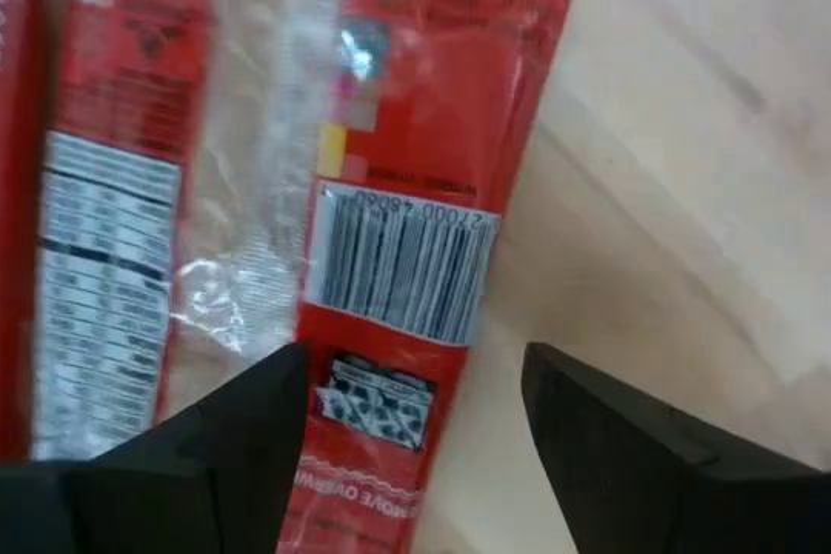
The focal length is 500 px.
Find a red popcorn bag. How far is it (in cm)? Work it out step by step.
Pixel: (447, 60)
Endpoints: (306, 254), (481, 287)
Size in the image = √((481 − 306)² + (287 − 254)²) = 178 px
Real size ≈ 3.5 cm
Distance = focal length × real size / size in the image = 500 × 3.5 / 178 = 9.8 cm
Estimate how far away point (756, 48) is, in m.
0.094
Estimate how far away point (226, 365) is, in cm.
11.5
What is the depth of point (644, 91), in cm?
9.9
